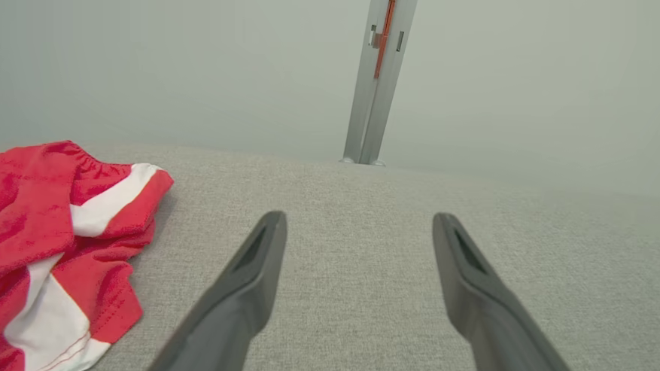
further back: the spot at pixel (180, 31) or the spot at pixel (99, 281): the spot at pixel (180, 31)
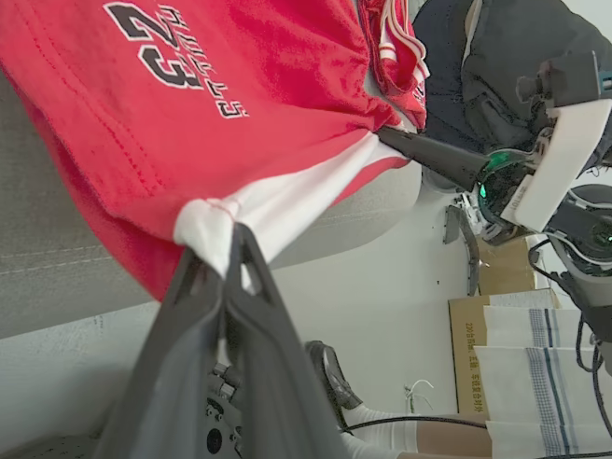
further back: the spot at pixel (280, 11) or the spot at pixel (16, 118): the spot at pixel (280, 11)
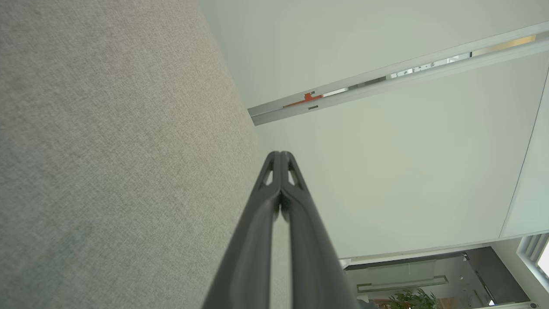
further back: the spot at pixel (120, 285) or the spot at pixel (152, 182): the spot at pixel (152, 182)
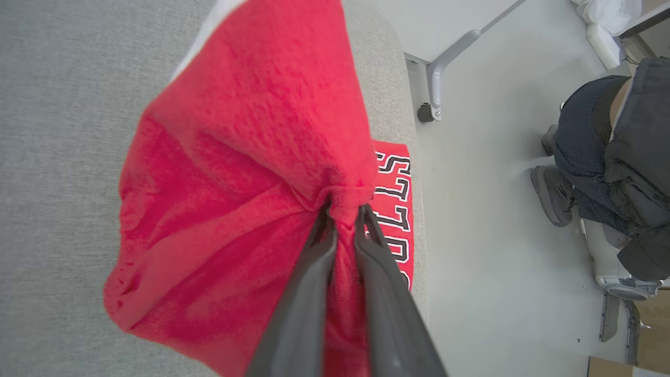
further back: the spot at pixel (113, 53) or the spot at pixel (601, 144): the spot at pixel (601, 144)
